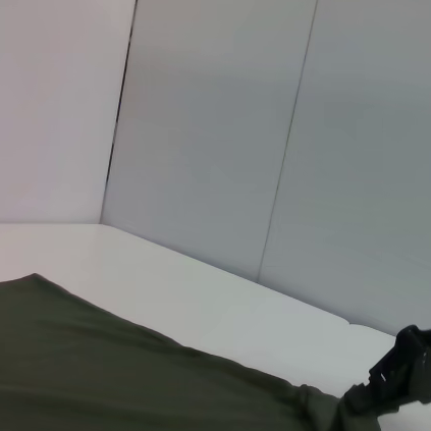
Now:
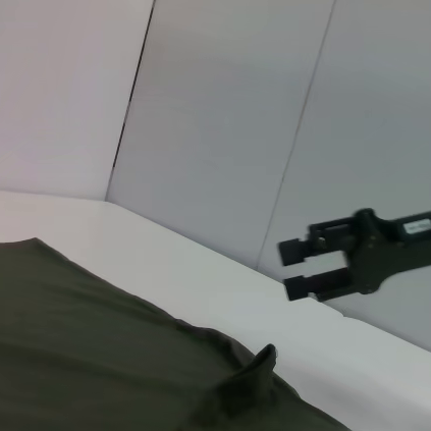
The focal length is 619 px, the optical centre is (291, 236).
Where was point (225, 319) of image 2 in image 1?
[233, 340]
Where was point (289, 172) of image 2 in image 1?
[284, 181]
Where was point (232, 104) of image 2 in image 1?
[220, 116]
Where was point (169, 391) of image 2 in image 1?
[186, 429]
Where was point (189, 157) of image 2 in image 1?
[180, 172]
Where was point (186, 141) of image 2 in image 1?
[177, 156]
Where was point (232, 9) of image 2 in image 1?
[212, 20]
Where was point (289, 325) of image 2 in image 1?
[298, 339]
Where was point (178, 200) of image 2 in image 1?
[174, 216]
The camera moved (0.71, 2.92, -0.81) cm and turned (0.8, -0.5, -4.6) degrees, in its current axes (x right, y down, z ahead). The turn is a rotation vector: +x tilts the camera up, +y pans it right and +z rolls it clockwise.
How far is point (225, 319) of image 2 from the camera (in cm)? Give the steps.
Match in image 1: (233, 340)
Lens distortion: small
With the camera's turn undone = (233, 340) rotated by (-0.8, 0.5, 4.6) degrees = (230, 344)
Disparity in y = 344 - 319 = 25 px
Pixels from centre = 344 - 236 = 108 px
Depth = (focal length × move down - pixels from centre × move ahead) / disparity = (619 × 2.92 - 108 × (-0.81)) / 25 = (1807.48 - (-87.48)) / 25 = 1894.96 / 25 = 75.8 cm
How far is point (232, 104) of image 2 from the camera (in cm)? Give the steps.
Match in image 1: (220, 116)
Lens distortion: small
With the camera's turn undone = (220, 116) rotated by (-0.8, 0.5, 4.6) degrees = (235, 120)
Disparity in y = 120 - 104 = 16 px
Pixels from centre = 120 - 236 = -116 px
Depth = (focal length × move down - pixels from centre × move ahead) / disparity = (619 × 2.92 - (-116) × (-0.81)) / 16 = (1807.48 - 93.96) / 16 = 1713.52 / 16 = 107.1 cm
